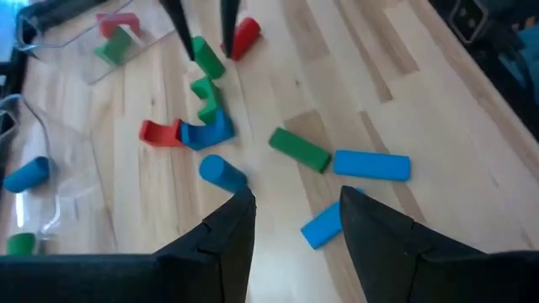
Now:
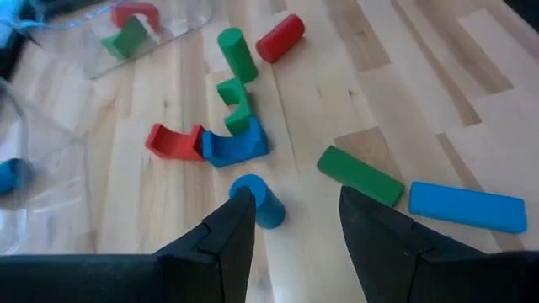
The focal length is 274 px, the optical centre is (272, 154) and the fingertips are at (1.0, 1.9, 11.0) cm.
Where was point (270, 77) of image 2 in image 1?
[234, 72]
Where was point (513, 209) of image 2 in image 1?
[403, 165]
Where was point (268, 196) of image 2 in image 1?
[229, 168]
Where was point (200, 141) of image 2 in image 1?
[180, 132]
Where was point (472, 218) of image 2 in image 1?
[375, 173]
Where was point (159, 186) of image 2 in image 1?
[153, 168]
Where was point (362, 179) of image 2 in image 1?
[301, 151]
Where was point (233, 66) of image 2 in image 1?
[202, 67]
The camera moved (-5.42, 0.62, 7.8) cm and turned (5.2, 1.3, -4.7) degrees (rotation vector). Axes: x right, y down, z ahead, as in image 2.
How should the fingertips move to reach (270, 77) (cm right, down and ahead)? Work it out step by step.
Match in image 1: (234, 72)
Lens distortion: small
Corrected for the turn = (234, 72) rotated by (-5.2, -1.3, 4.7) degrees = (234, 95)
Parallax in x = 234 - 270 = -36 px
Pixels from centre = 234 - 272 = -38 px
Depth = (focal length × move right - pixels from centre × move ahead) / parallax = (274 × (-5.42) - (-38) × 7.8) / (-36) = (-1485.08 - (-296.4)) / (-36) = -1188.68 / (-36) = 33.0 cm
Right of the camera = (x - centre x) × depth / focal length = (270 - 272) × 33.0 / 274 = -0.2 cm
Down from the camera = (y - centre y) × depth / focal length = (77 - 154) × 33.0 / 274 = -9.3 cm
Offset = (right, down, depth) - fingertips = (-0.2, -9.3, 33.0) - (1.0, 1.9, 11.0) = (-1.2, -11.2, 22.0) cm
Is that point where the fingertips would close? no
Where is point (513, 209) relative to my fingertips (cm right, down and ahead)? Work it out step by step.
Match in image 1: (403, 165)
Lens distortion: small
Corrected for the turn = (403, 165) rotated by (-5.2, -1.3, 4.7) degrees = (394, 200)
Parallax in x = 394 - 513 = -119 px
Pixels from centre = 394 - 272 = 122 px
Depth = (focal length × move right - pixels from centre × move ahead) / parallax = (274 × (-5.42) - 122 × 7.8) / (-119) = (-1485.08 - 951.6) / (-119) = -2436.68 / (-119) = 20.5 cm
Right of the camera ≈ 18.3 cm
Down from the camera ≈ 4.2 cm
Offset = (right, down, depth) - fingertips = (18.3, 4.2, 20.5) - (1.0, 1.9, 11.0) = (17.3, 2.3, 9.5) cm
Is that point where the fingertips would close? no
